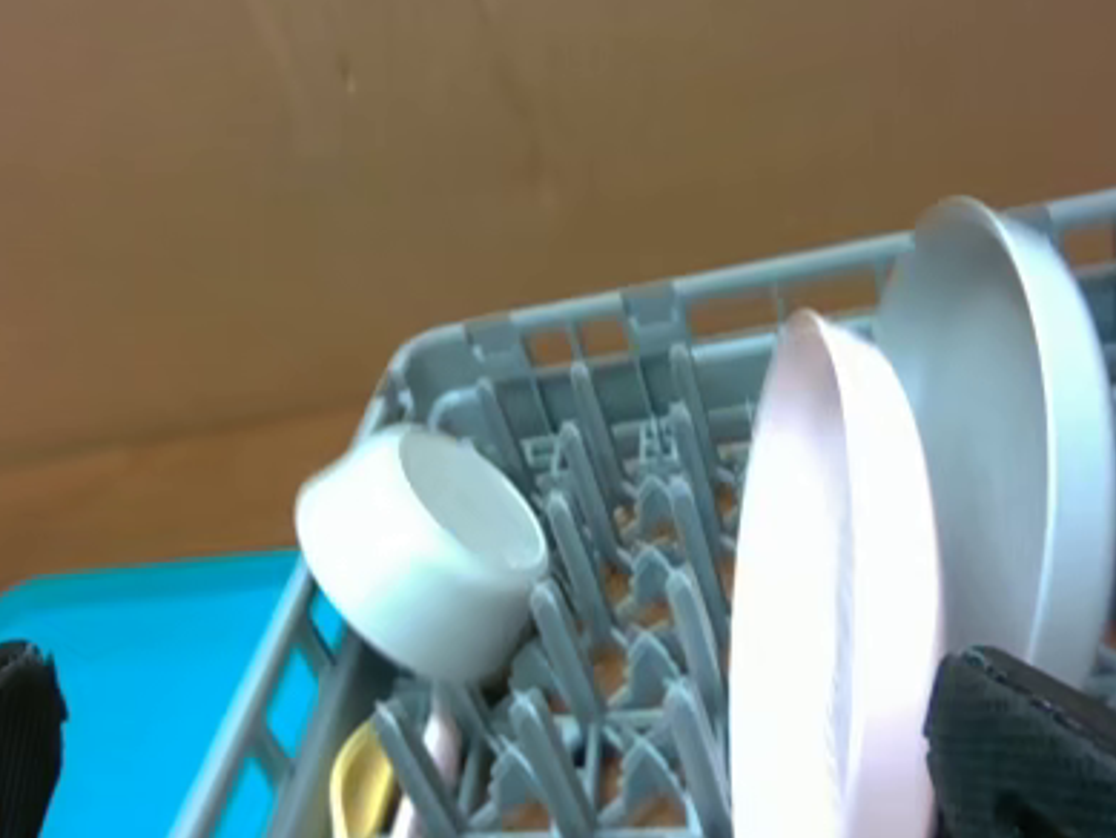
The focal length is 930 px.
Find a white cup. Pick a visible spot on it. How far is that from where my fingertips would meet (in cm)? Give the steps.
Where the fingertips would meet: at (492, 693), depth: about 9.5 cm
White cup: at (423, 543), depth: about 35.9 cm
Forward = object depth - fingertip depth = 35.9 - 9.5 = 26.4 cm
Right of the fingertips: about -2.7 cm
Down from the fingertips: about 4.0 cm
Straight-line distance = sqrt(forward^2 + right^2 + down^2) = sqrt(26.4^2 + (-2.7)^2 + 4.0^2) = 26.8 cm
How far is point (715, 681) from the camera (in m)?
0.348
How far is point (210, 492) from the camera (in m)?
0.691
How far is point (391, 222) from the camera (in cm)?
65.8
